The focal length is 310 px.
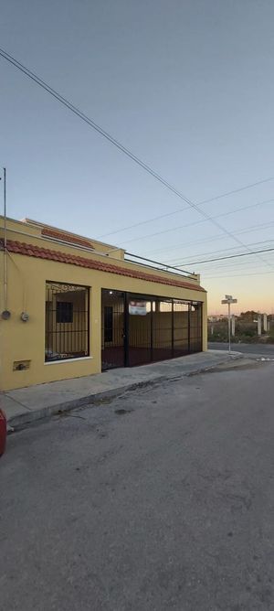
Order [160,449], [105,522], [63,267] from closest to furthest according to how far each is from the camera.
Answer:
[105,522] < [160,449] < [63,267]

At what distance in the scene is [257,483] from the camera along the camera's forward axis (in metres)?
3.27

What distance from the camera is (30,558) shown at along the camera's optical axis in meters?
2.23

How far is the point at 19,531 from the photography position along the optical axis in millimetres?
2531

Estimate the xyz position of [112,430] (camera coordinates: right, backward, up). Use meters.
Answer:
(-0.39, -5.00, -2.00)

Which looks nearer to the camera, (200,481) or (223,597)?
(223,597)

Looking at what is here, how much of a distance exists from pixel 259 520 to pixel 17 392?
5.94 m

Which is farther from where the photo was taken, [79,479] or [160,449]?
[160,449]

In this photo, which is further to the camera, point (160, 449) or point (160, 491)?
point (160, 449)

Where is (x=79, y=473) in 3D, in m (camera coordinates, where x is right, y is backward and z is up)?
(-0.65, -3.54, -1.90)

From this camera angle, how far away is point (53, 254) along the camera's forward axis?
8664 millimetres

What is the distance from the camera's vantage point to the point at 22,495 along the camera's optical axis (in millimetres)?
3098

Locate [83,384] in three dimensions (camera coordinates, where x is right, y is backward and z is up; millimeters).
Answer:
(-1406, -8203, -2078)

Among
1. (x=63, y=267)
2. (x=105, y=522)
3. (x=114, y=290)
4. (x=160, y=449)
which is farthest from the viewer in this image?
(x=114, y=290)

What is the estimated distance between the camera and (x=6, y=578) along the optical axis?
2.06 m

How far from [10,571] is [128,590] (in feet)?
2.71

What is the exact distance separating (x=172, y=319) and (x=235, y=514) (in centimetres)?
1244

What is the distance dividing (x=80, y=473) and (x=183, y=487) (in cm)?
116

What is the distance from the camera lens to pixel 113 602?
186cm

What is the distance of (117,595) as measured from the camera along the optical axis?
1911mm

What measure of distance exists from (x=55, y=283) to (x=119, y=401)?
385cm

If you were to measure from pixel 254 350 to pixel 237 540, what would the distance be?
1781 centimetres

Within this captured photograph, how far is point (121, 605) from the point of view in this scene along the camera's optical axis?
1.84 meters
